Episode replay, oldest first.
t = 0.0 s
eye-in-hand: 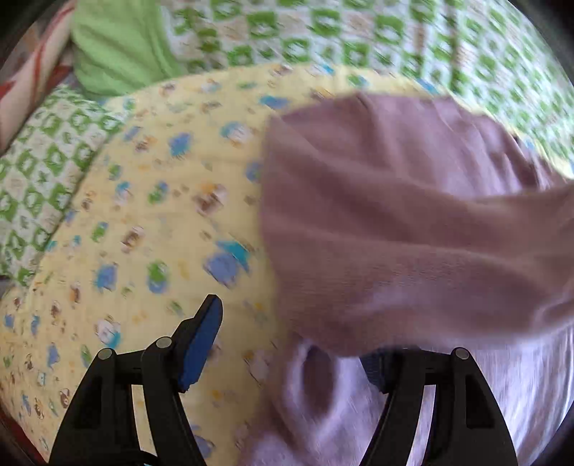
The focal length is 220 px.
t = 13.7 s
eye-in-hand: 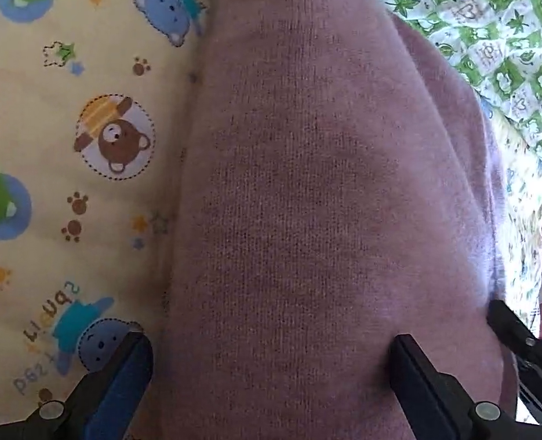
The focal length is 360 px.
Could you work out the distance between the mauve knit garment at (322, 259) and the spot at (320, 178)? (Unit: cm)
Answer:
2.5
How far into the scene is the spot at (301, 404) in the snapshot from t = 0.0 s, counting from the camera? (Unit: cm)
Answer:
9.3
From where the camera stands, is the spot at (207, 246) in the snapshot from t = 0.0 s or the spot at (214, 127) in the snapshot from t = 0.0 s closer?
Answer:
spot at (207, 246) in the snapshot from t = 0.0 s
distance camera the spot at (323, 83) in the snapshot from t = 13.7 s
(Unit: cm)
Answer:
11.4
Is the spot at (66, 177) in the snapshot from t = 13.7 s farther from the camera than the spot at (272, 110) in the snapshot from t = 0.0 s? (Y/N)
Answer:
N
